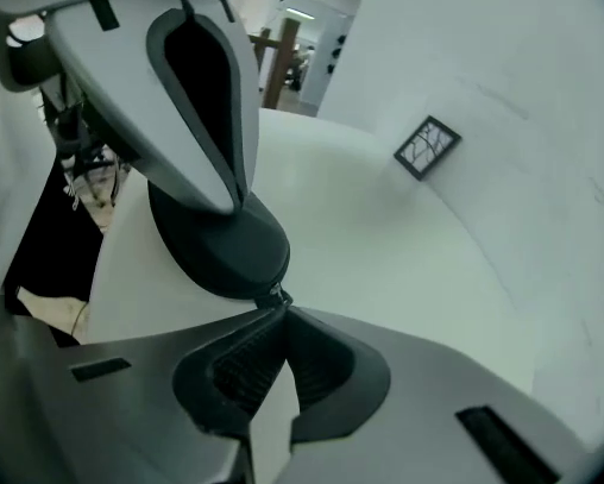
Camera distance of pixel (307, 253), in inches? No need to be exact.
7in
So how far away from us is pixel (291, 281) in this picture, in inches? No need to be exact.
6in
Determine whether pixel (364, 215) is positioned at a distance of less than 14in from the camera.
yes
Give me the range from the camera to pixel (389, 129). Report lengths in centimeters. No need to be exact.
49cm
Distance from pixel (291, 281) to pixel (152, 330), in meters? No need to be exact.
0.12m
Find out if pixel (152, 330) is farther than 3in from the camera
yes
